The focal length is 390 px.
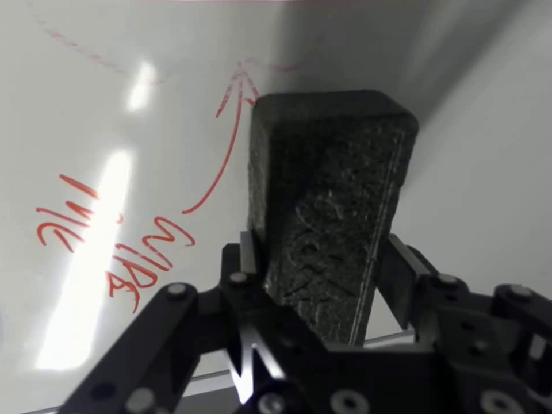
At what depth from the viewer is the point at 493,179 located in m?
0.224

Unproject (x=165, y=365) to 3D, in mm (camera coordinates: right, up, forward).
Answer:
(-27, -39, 96)

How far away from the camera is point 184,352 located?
4.20 inches

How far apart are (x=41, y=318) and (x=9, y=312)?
1.7 cm

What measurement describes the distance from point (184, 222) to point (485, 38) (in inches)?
6.22

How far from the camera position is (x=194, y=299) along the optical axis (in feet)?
0.373

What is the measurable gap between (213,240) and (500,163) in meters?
0.156

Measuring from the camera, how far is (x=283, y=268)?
14.7 cm

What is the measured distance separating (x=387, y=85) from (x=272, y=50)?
0.054m

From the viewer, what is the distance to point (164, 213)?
194mm

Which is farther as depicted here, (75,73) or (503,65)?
(503,65)

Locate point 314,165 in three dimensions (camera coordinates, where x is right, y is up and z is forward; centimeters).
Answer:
(1.2, 1.4, 13.1)

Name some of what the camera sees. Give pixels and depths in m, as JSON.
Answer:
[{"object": "red arrow", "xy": [229, 155], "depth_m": 0.181}, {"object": "black eraser", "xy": [331, 172], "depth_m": 0.134}]

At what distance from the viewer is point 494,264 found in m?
0.269

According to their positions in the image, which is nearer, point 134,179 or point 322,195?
point 322,195

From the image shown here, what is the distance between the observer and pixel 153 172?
179 mm

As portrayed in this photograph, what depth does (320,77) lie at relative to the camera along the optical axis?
0.551ft

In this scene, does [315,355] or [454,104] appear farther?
[454,104]
